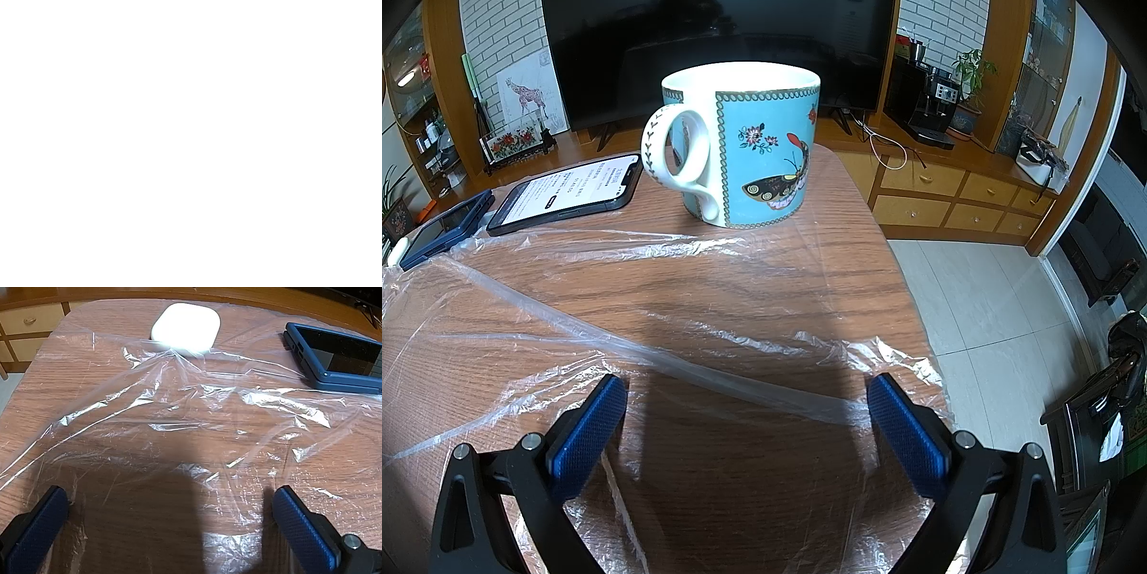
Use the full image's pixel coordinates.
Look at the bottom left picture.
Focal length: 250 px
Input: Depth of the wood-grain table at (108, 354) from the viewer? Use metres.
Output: approx. 0.168 m
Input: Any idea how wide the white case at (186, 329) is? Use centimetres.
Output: approx. 4.3 cm
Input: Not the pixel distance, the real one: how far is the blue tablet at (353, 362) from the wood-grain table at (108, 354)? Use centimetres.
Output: approx. 18.9 cm
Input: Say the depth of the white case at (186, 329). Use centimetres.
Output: approx. 16.4 cm
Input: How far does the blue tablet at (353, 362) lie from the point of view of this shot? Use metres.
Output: approx. 0.150 m
